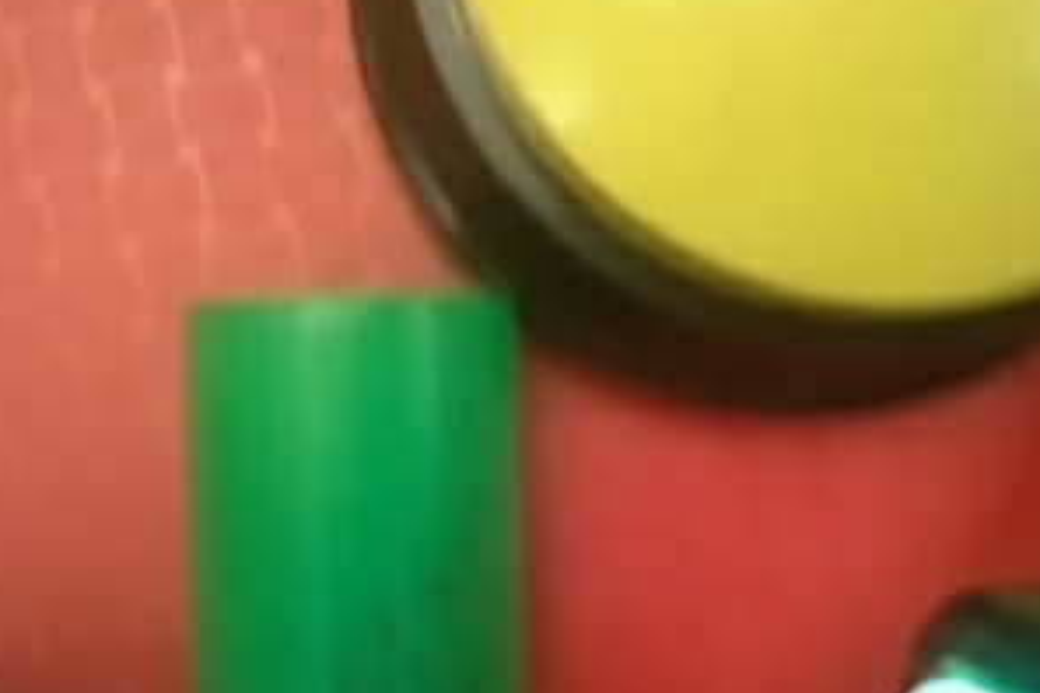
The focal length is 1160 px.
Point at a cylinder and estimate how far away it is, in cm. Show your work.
Pixel: (351, 421)
Endpoints: (195, 690), (524, 681)
Span in the image = √((524 − 195)² + (690 − 681)²) = 329 px
Physical span ≈ 2.7 cm
Distance from the camera = focal length × physical span ÷ span in the image = 1160 × 2.7 ÷ 329 = 9.5 cm
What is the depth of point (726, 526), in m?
0.117
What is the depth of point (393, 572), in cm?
9.2
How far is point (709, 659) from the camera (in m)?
0.116
